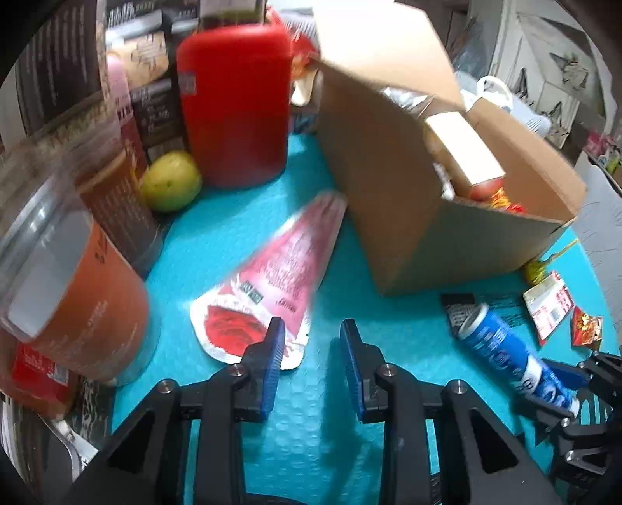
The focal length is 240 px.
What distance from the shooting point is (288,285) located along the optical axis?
15.5 cm

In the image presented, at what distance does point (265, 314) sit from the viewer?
0.470 ft

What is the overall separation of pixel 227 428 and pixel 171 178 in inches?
7.90

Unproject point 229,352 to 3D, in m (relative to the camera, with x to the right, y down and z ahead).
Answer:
(-0.048, 0.053, 0.127)

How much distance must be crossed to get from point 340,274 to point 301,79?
0.945ft

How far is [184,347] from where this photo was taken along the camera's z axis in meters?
0.13

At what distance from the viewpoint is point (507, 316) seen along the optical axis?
15.7 cm

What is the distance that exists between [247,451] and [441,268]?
6.39 inches

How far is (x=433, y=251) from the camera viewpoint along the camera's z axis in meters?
0.12

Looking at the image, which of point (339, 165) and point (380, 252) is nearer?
point (380, 252)

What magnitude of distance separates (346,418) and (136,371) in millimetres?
133

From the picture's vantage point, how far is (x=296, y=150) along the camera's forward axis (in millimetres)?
284

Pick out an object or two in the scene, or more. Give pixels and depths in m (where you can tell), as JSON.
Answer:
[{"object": "red canister", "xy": [236, 105]}, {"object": "green fruit", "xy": [171, 180], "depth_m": 0.177}, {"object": "pink-and-red pouch", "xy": [273, 280], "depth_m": 0.155}]

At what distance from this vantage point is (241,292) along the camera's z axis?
0.15m

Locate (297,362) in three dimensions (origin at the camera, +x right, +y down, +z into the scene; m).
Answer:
(-0.008, 0.057, 0.129)

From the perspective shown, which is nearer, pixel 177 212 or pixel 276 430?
pixel 276 430

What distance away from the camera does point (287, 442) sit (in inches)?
4.06

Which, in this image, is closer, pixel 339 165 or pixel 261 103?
pixel 261 103
